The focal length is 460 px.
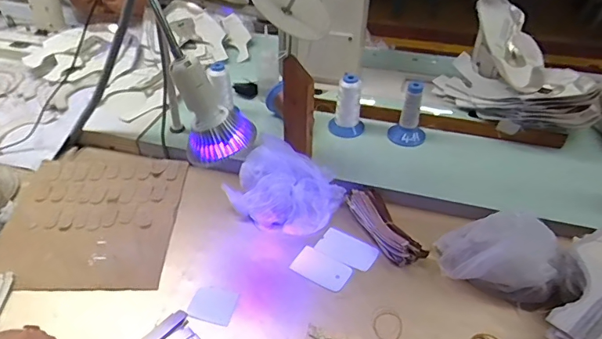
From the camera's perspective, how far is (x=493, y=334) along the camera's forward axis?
1.914ft

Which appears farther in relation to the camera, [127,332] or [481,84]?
[481,84]

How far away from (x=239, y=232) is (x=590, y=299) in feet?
1.54

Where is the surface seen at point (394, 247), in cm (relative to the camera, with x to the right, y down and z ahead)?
(13.5, 11.3, 66.0)

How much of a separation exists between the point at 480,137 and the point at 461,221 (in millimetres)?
200

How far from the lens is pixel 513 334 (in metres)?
0.58

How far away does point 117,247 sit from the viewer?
690 millimetres

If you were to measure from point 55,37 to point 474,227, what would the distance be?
0.99 m

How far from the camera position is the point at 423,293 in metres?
0.63

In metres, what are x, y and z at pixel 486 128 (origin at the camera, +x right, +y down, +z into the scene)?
(0.339, -0.075, 0.855)

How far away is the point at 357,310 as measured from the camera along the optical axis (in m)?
0.61

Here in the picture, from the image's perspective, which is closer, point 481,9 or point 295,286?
point 295,286

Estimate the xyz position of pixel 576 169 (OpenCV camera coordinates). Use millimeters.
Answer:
(469, 1, 800)

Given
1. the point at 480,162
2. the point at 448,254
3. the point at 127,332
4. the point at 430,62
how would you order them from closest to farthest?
the point at 127,332 < the point at 448,254 < the point at 480,162 < the point at 430,62

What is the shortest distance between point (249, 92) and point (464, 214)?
491 millimetres

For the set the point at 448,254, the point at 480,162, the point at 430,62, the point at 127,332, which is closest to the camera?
the point at 127,332

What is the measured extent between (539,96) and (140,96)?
2.531 ft

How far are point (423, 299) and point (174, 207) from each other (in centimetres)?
41.7

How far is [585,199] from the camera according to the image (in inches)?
30.35

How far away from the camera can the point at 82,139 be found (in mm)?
869

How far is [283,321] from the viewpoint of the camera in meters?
0.60

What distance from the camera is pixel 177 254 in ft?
2.25
